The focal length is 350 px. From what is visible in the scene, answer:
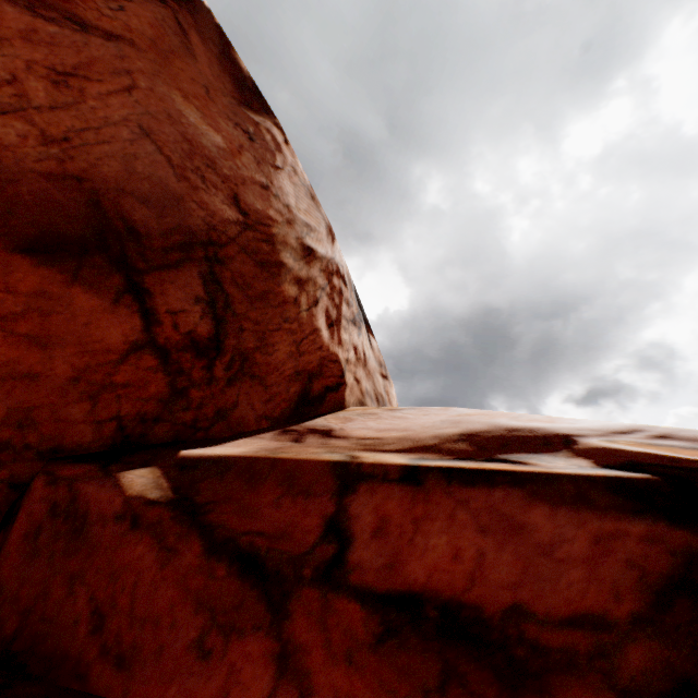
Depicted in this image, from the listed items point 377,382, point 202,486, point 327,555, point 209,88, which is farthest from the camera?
point 377,382

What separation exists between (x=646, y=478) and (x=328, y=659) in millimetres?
2855

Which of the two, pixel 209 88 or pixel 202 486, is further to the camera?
pixel 209 88

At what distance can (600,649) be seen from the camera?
2.21 metres

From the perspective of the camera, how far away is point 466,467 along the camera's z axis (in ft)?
11.1

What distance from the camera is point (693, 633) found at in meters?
2.15

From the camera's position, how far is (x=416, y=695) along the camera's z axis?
2.31 metres

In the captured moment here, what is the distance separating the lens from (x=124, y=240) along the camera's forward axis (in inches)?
190

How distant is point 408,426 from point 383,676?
3613 mm

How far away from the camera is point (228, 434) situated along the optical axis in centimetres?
577

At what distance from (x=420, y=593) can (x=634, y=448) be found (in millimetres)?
2663

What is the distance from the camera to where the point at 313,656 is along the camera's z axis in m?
2.60

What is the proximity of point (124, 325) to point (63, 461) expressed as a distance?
1930mm

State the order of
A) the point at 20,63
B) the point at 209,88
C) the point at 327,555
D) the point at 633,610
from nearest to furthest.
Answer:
the point at 633,610 < the point at 327,555 < the point at 20,63 < the point at 209,88

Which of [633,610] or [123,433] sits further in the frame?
[123,433]

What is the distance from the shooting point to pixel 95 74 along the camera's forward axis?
561 cm

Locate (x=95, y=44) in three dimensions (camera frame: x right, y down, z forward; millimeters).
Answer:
(-4286, -5152, 5898)

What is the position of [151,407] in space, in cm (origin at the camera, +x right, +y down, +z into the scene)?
(-304, 90, 536)

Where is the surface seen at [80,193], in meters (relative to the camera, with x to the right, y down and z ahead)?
(-3.69, -2.13, 4.79)

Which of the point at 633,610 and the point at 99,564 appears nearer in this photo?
the point at 633,610

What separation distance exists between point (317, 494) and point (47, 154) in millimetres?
5719

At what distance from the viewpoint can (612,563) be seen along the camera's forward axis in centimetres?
250

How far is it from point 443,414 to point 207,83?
26.5 feet
